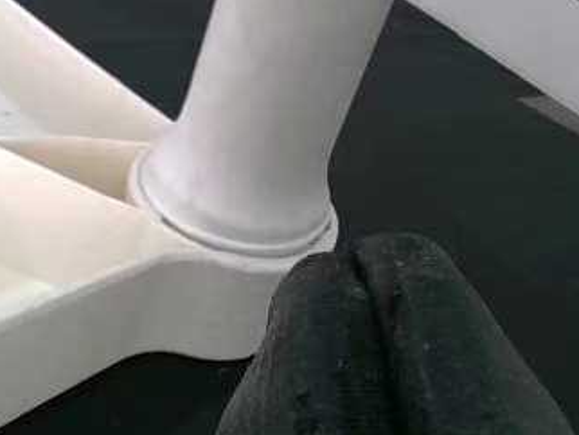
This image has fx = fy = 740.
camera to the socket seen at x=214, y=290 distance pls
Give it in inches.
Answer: The distance between the lens and the socket seen at x=214, y=290 is 8.4 inches.
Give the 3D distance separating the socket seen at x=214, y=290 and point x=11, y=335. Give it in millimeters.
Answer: A string stretched from the socket seen at x=214, y=290 to point x=11, y=335 would measure 62 millimeters.
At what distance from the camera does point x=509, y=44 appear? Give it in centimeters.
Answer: The camera sees point x=509, y=44 at a depth of 54.8 centimeters.
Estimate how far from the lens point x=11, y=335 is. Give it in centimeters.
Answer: The range from the camera to point x=11, y=335 is 16.9 centimeters.
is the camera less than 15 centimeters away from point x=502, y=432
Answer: Yes.
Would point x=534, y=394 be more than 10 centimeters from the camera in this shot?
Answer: No.
